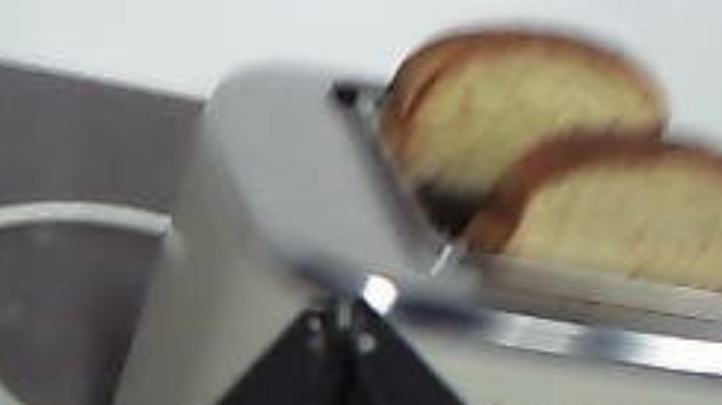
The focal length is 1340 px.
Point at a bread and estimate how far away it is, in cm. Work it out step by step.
Pixel: (634, 205)
Edge pixels: (627, 273), (649, 139)
Apparent size = sqrt((649 - 627)^2 + (273 - 139)^2) = 136 px
Real size ≈ 4.1 cm
Depth = focal length * real size / apparent size = 1340 * 4.1 / 136 = 40.4 cm
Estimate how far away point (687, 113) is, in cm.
99.6
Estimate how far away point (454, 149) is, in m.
0.451
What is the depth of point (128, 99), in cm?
85.2
